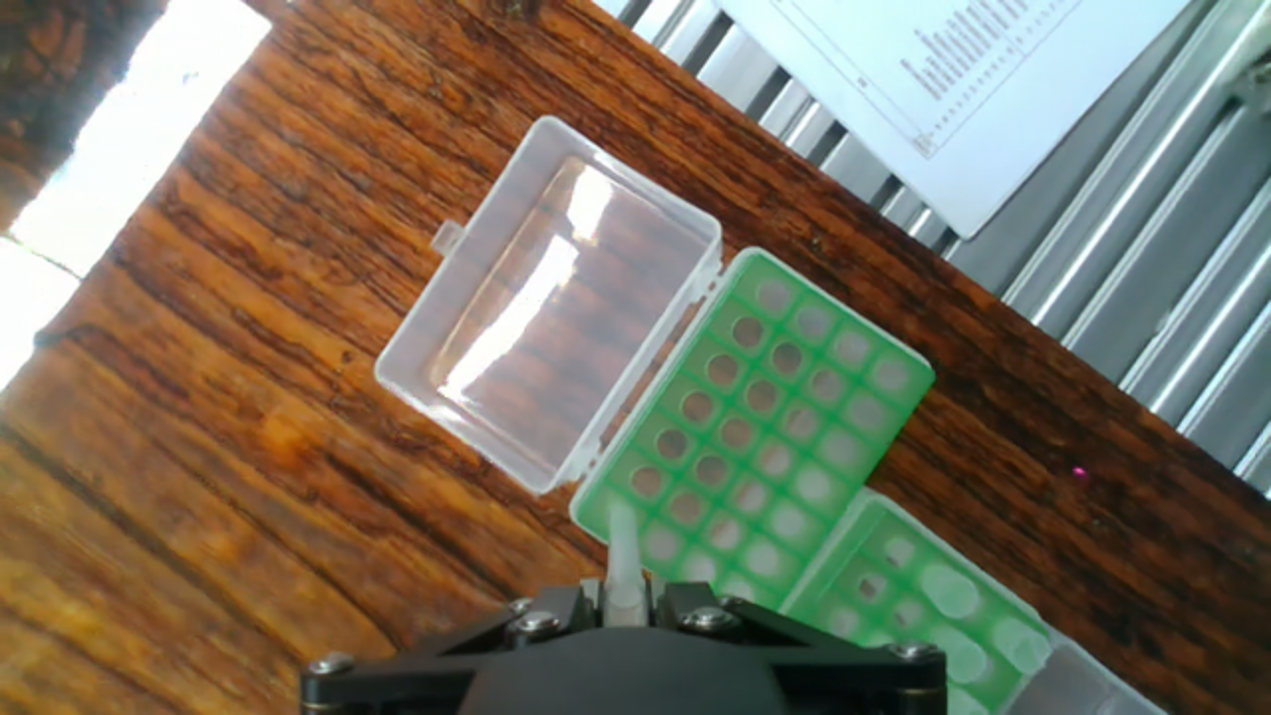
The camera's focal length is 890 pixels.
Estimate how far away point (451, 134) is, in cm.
45.4
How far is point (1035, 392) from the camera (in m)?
0.472
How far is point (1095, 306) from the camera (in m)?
0.473
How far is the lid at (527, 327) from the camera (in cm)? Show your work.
Real size ≈ 15.5 cm
Endpoints: (457, 434), (632, 171)
Size in pixels = √((632 - 457)² + (434 - 171)²) = 316 px
Depth = focal length × real size / size in pixels = 890 × 15.5 / 316 = 43.7 cm
